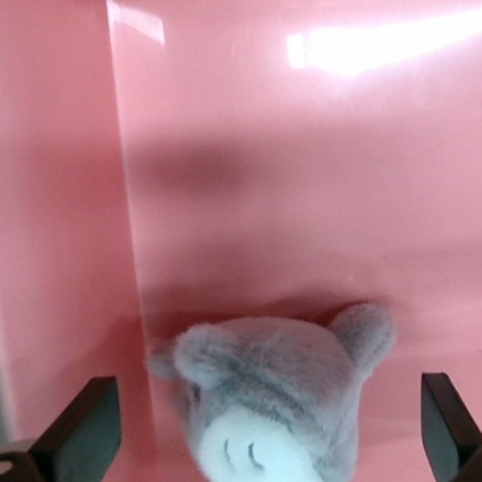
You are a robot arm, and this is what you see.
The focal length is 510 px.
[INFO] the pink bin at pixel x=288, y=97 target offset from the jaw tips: right by 4 mm, then up by 98 mm, then forward by 91 mm
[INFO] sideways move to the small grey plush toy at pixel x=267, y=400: left by 4 mm
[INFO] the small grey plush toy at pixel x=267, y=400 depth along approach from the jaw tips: 37 mm
